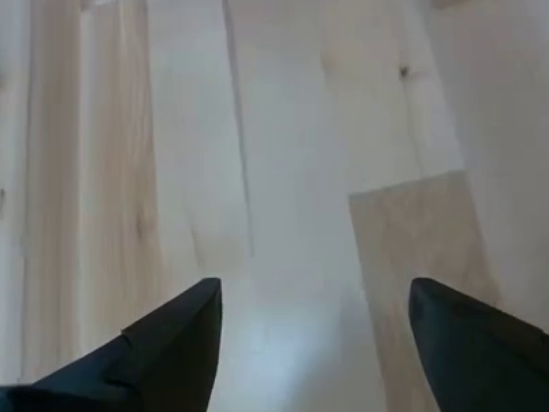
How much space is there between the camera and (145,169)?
0.215 m

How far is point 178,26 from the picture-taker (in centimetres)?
23.7

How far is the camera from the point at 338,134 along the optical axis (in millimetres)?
191

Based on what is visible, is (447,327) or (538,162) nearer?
(447,327)

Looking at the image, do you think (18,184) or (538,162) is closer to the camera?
(538,162)

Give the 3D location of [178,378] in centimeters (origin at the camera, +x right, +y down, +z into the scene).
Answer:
(-1.6, 2.9, 7.3)

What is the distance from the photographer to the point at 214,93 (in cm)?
21.7

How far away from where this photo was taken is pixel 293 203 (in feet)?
0.617

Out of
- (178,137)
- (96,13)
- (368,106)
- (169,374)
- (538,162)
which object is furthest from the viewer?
(96,13)

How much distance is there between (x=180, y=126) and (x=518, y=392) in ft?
0.609

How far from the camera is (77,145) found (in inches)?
9.16

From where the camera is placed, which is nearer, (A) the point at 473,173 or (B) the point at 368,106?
(A) the point at 473,173

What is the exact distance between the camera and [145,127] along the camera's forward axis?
223 mm

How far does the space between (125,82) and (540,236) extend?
0.205 m

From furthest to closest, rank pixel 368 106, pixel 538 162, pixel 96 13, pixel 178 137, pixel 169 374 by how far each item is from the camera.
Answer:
pixel 96 13 → pixel 178 137 → pixel 368 106 → pixel 538 162 → pixel 169 374

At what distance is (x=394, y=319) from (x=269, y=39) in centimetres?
14.3

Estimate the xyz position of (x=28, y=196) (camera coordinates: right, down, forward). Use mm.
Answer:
(-130, -5, 232)

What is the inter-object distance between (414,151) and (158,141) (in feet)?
0.393

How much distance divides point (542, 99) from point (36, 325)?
0.789ft

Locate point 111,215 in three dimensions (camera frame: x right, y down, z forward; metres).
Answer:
(-0.078, 0.005, 0.213)

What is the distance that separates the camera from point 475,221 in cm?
16.5

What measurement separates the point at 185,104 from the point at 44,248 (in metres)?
0.100

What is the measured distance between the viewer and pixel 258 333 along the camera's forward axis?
0.176 meters
